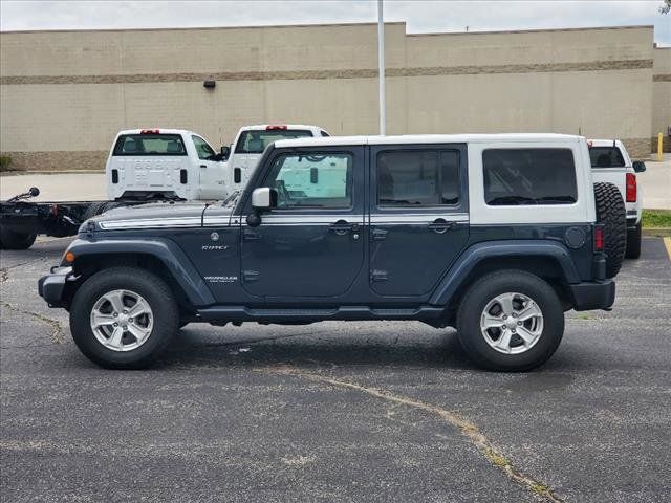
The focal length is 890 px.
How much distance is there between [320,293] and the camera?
697 cm

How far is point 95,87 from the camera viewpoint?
4103cm

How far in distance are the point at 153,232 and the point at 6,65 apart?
1483 inches

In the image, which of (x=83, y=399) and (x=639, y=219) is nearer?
(x=83, y=399)

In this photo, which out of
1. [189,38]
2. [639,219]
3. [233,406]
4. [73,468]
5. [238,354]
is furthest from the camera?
[189,38]

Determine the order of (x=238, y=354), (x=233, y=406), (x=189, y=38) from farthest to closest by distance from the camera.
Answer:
(x=189, y=38) → (x=238, y=354) → (x=233, y=406)

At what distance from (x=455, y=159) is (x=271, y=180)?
4.79ft

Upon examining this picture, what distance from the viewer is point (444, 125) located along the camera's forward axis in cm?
4016

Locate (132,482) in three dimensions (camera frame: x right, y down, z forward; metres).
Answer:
(-1.07, 1.22, 4.68)

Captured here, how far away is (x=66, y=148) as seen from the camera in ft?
136

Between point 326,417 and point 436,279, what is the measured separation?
165 cm

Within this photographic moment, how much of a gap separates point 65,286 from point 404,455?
134 inches

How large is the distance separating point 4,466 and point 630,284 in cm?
844

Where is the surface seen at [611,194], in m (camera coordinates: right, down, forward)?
(2.21, -0.46, 7.09)

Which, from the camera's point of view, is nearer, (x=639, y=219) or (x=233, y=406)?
(x=233, y=406)

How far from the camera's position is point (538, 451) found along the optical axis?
5.08 metres

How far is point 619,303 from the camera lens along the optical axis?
9891 mm

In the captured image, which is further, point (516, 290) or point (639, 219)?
point (639, 219)

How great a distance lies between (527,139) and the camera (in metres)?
6.85

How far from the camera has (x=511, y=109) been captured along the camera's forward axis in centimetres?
3981

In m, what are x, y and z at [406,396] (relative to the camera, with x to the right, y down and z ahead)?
(0.50, 1.03, 6.25)

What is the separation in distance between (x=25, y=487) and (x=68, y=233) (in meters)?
10.4

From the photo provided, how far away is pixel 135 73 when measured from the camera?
1602 inches
